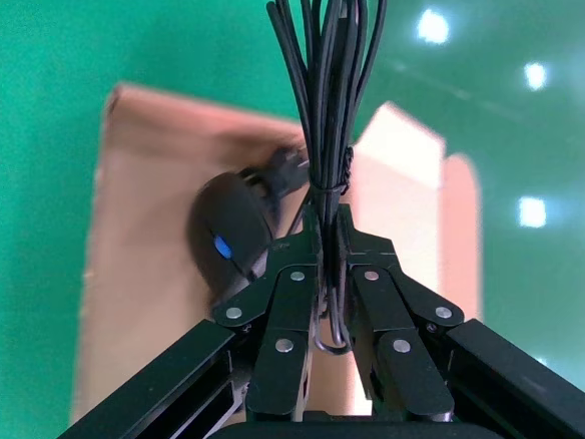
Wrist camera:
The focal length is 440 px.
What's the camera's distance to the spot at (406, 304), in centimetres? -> It's roughly 10.6 centimetres from the lens.
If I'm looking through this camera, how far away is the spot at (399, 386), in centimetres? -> Looks like 8.0 centimetres.
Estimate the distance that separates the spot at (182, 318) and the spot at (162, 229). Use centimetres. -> Straight line: 6.2 centimetres.
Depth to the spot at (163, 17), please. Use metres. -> The depth is 0.311 metres.
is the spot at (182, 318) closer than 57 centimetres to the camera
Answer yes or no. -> yes
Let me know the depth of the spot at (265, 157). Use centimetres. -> About 33.3 centimetres.
